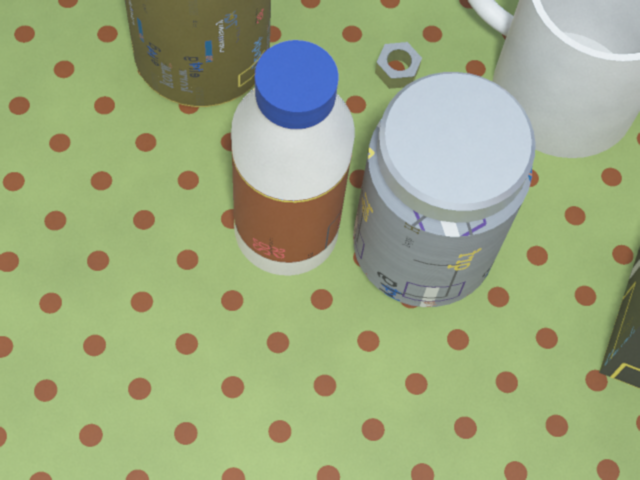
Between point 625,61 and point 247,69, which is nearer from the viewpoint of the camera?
point 625,61

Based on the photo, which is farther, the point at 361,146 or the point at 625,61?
the point at 361,146

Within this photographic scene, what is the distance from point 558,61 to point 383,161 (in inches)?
4.15

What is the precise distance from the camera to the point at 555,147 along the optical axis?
57.4cm

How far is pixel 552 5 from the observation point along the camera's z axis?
1.906 ft

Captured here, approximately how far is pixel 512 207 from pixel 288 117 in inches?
3.90

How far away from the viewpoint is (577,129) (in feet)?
1.824

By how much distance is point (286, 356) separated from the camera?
1.752 feet

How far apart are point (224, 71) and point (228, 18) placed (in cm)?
4.1

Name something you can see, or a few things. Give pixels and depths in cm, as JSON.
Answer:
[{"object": "jar", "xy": [442, 187], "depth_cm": 45.5}, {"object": "nut", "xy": [400, 55], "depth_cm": 59.4}]

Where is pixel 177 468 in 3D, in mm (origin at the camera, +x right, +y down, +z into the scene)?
(-60, 96, 512)

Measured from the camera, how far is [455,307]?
0.548 m

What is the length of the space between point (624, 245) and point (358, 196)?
0.411ft

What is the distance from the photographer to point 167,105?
58.1cm

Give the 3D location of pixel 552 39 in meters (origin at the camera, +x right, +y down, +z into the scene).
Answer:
(0.097, -0.084, 0.509)

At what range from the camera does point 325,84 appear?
17.18 inches

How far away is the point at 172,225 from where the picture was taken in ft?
1.825

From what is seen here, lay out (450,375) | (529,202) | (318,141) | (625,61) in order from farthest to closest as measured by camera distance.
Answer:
(529,202)
(450,375)
(625,61)
(318,141)
